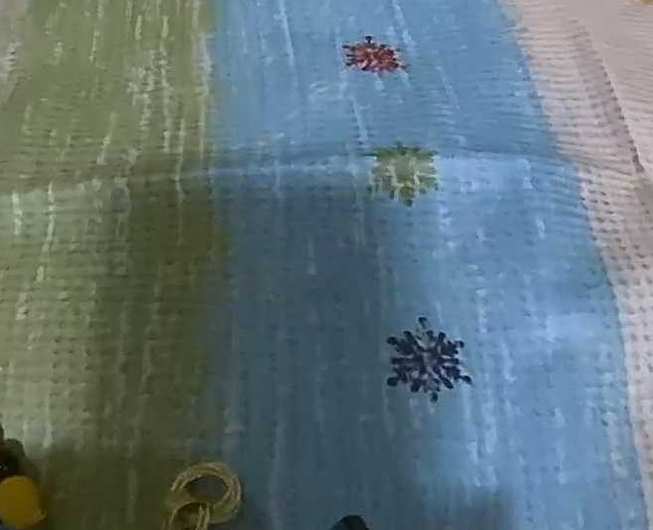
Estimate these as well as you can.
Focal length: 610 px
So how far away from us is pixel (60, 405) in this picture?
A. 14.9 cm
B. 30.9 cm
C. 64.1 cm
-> A.
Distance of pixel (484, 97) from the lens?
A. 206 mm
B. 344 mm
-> A.
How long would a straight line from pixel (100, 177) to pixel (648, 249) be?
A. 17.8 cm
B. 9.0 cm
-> A.
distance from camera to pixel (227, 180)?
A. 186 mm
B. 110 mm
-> A.
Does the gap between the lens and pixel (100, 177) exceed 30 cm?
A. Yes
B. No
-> B.
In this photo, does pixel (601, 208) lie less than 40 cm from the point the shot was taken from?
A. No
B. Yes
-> B.
